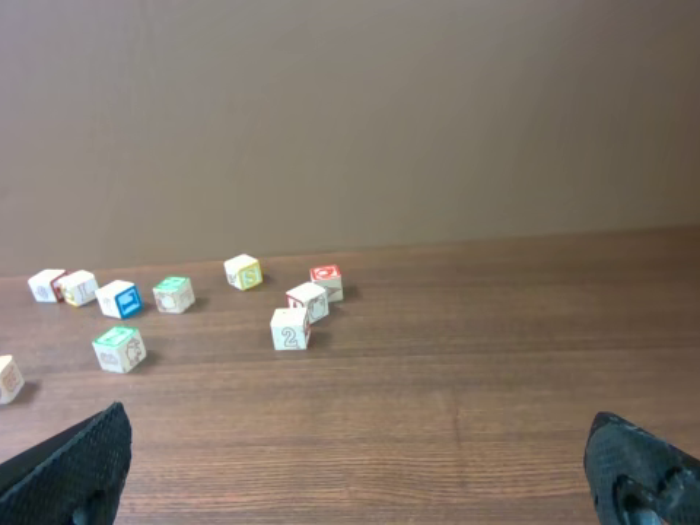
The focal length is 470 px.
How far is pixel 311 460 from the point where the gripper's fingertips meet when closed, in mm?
252

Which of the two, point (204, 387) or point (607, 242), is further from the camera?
point (607, 242)

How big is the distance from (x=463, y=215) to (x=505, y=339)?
9.04 inches

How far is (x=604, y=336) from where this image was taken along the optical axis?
41.7cm

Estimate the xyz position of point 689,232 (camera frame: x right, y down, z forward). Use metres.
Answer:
(0.436, -0.038, 0.594)

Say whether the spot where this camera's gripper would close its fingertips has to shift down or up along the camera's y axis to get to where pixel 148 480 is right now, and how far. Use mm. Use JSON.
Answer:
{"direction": "down", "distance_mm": 113}

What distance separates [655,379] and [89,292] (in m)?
0.585

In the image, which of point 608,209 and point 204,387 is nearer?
point 204,387

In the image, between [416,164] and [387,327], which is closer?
[387,327]

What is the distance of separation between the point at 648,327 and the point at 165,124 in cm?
56.3

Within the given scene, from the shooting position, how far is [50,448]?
0.074m

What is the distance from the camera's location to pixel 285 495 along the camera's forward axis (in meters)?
0.301

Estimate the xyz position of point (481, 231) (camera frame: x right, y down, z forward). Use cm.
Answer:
(17.5, -4.2, 62.4)

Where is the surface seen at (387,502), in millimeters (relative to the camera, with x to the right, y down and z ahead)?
(23, 147, 289)

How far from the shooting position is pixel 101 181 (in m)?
0.606

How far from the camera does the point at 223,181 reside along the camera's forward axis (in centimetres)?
60.2

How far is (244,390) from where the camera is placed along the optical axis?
397 mm

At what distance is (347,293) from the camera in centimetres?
52.8

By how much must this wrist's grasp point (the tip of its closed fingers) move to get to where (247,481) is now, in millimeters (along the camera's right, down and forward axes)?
(-69, 110, 218)

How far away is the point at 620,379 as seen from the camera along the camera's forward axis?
365 millimetres

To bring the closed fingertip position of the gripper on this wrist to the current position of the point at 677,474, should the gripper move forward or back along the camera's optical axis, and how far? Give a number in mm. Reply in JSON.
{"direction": "back", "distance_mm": 27}

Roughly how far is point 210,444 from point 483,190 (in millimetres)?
435

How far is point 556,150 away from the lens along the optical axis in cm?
57.8

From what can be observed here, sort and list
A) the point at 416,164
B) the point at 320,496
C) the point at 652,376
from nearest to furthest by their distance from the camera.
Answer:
the point at 320,496
the point at 652,376
the point at 416,164

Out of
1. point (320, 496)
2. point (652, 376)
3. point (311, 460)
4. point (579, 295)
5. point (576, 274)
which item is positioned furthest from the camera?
point (576, 274)

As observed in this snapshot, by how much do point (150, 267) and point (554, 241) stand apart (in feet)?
1.760

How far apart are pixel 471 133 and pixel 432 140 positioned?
48 millimetres
